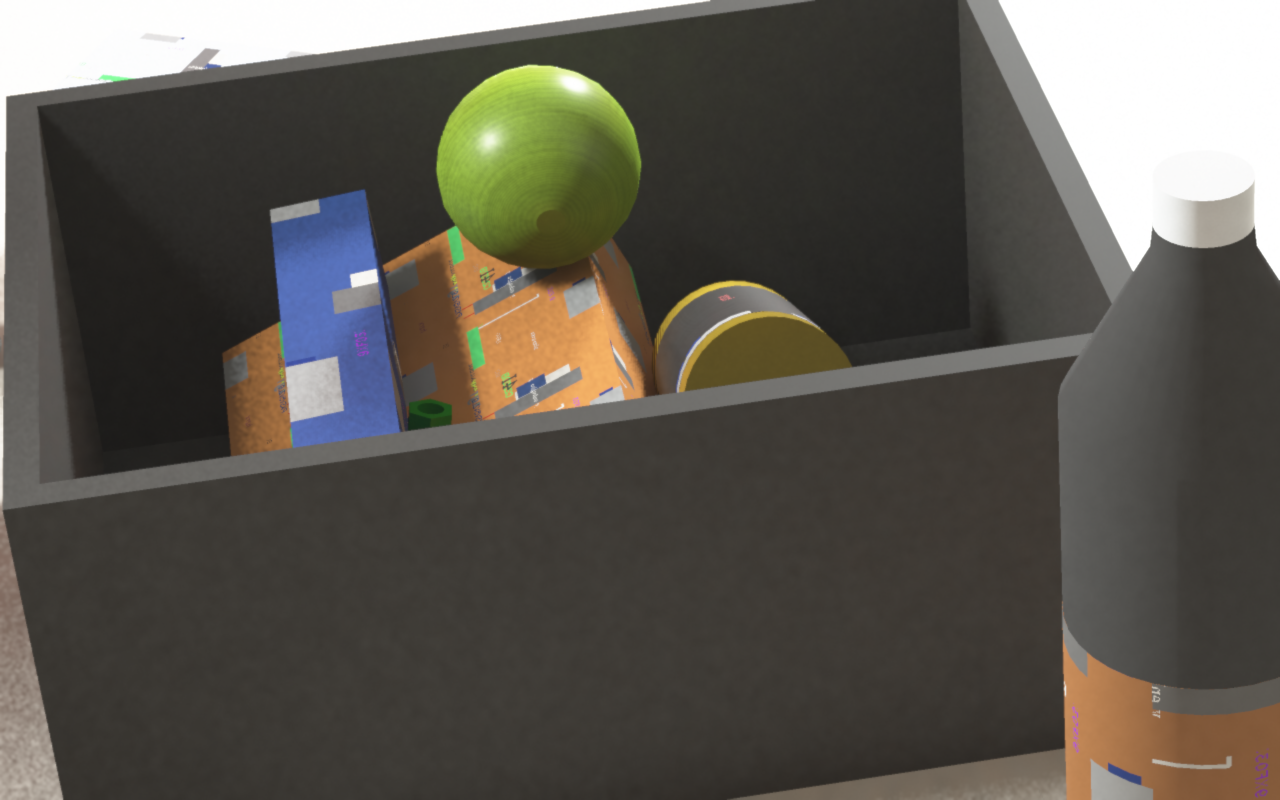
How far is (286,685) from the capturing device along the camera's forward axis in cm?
130.8

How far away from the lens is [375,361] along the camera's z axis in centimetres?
137.8

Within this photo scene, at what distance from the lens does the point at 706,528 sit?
4.257ft

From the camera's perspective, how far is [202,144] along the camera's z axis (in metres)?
1.514

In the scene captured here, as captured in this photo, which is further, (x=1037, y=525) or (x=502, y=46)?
(x=502, y=46)

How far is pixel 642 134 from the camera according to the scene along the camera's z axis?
5.053 feet

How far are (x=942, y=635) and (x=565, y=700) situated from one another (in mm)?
137

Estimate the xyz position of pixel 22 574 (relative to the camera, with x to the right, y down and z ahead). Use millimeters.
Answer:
(-209, 59, 1269)

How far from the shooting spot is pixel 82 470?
146.0 centimetres

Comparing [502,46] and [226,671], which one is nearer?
[226,671]

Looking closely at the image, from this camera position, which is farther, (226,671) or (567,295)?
(567,295)

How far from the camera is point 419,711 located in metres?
1.323

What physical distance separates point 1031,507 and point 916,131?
0.288 m

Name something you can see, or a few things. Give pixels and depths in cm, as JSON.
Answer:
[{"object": "box", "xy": [336, 322], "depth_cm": 140.8}]

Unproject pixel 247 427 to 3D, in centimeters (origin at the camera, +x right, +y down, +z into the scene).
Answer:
(-15.6, 1.1, 149.0)

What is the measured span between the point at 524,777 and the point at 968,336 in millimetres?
359

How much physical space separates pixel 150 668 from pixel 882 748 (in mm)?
268

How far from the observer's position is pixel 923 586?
132.4 cm
